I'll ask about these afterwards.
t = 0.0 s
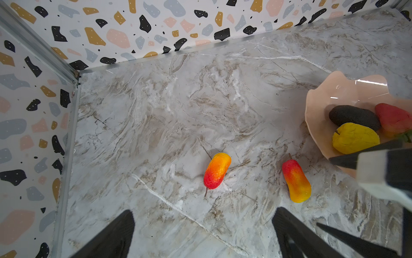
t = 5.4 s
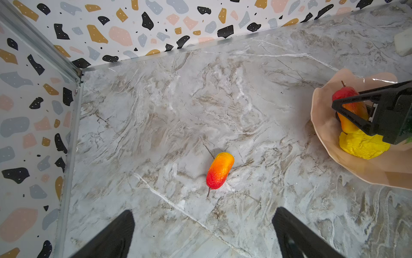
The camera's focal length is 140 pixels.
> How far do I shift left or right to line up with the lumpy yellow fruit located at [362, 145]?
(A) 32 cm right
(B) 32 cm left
(A) 32 cm right
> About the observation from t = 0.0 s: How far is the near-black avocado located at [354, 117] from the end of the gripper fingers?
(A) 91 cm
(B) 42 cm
(B) 42 cm
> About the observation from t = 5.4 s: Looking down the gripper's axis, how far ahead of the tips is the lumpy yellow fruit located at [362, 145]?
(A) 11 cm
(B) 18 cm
(B) 18 cm
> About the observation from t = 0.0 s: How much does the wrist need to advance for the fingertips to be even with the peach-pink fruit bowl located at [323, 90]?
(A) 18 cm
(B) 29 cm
(B) 29 cm
